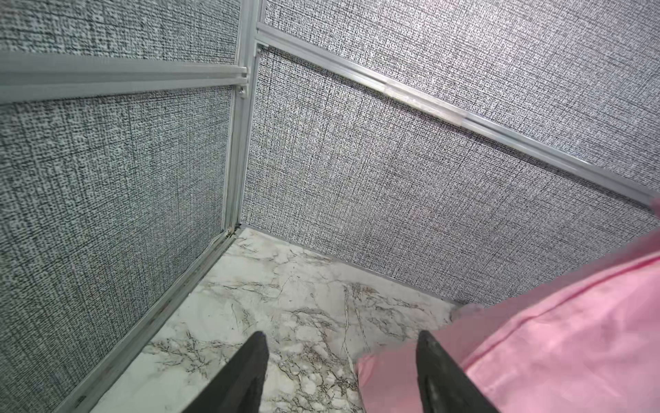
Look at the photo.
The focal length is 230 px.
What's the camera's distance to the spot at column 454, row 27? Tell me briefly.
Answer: I'd estimate 45.8 cm.
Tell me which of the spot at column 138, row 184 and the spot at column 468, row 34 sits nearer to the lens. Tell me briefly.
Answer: The spot at column 138, row 184 is nearer the lens.
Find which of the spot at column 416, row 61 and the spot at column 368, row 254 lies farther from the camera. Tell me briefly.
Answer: My answer is the spot at column 368, row 254.
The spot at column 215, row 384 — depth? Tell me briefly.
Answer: Depth: 6.5 cm.
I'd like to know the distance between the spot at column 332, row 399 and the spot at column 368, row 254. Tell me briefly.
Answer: Best guess: 39.1 cm.
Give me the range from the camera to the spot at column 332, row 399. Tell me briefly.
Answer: The camera is 42.2 cm from the spot at column 332, row 399.
